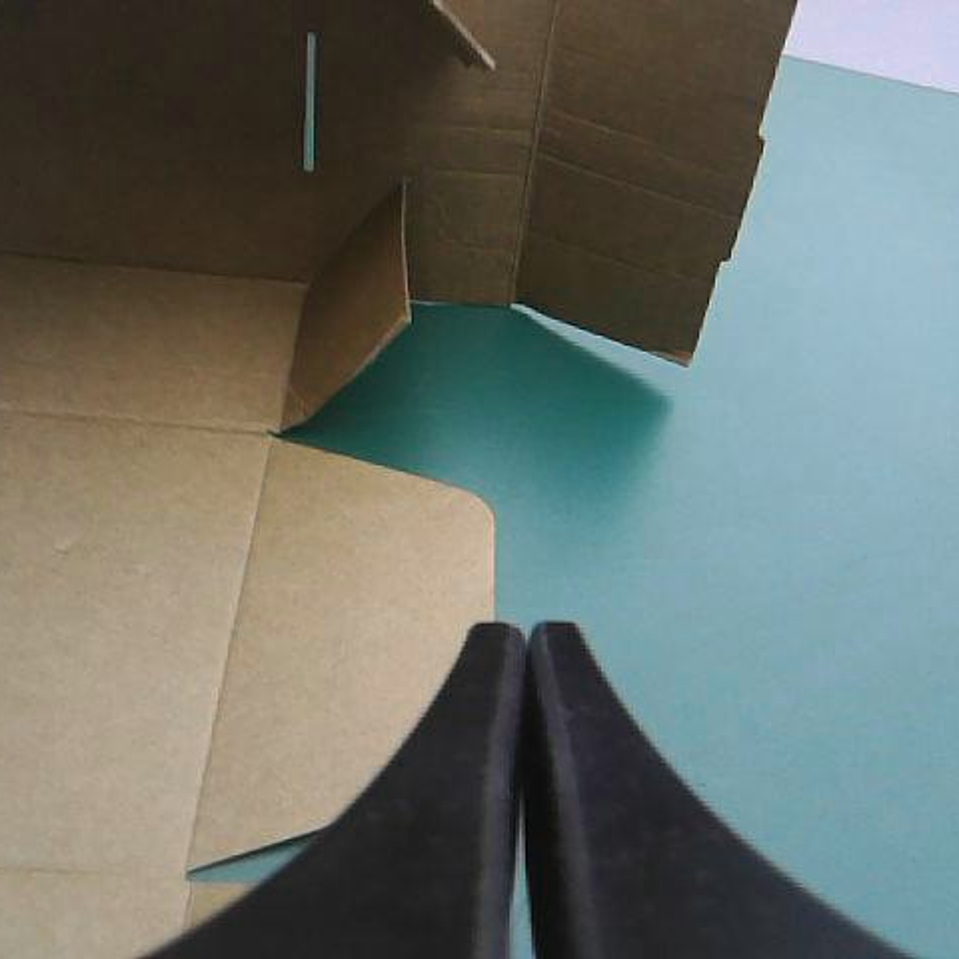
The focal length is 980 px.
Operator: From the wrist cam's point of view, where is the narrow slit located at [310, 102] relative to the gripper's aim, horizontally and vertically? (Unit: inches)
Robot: 3.0 in left, 2.3 in up
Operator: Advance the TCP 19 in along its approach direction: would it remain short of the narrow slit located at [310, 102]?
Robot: No
